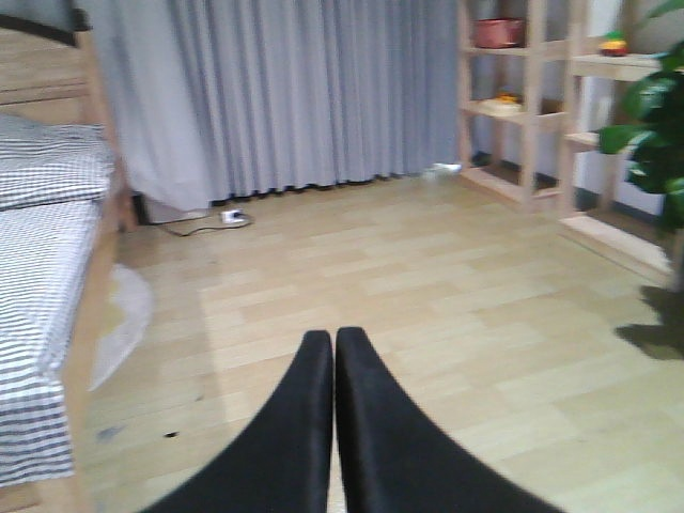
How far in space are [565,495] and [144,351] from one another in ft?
4.03

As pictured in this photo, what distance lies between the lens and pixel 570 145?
244.4 cm

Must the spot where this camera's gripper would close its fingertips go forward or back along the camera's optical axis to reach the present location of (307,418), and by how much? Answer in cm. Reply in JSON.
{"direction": "back", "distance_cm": 3.3}

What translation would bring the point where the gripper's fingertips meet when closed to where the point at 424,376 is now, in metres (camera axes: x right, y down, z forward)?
(0.259, 0.368, 1.366)

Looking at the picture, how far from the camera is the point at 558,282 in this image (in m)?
2.10

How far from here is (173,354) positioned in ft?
5.44

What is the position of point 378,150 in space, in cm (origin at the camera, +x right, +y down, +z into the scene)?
(27.7, -49.4, 313.1)

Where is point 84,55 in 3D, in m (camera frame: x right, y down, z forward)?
(-0.972, -0.705, 2.109)

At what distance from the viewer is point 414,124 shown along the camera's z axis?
10.303ft

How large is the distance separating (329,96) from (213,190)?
81.9cm

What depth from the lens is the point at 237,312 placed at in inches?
73.70

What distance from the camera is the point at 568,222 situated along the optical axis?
2479 millimetres

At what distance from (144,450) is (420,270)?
1.19m

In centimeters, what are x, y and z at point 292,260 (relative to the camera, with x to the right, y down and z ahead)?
(-16.8, 11.2, 225.4)

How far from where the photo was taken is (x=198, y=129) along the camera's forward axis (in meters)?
2.62

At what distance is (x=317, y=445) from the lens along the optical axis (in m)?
0.08

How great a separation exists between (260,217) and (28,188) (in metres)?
1.19

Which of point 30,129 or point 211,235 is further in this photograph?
point 211,235

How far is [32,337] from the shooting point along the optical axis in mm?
1034

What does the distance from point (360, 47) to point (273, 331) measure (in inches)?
70.10

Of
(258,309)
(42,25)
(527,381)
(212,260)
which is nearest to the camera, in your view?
(527,381)

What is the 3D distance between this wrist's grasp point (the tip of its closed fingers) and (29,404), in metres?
0.99

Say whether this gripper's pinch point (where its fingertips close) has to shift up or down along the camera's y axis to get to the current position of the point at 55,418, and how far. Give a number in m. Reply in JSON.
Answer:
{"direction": "down", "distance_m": 0.294}

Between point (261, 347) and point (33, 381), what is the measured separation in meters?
0.79

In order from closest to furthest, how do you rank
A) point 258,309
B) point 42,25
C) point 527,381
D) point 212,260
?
1. point 527,381
2. point 258,309
3. point 212,260
4. point 42,25

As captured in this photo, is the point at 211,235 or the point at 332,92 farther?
the point at 332,92

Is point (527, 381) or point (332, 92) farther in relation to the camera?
point (332, 92)
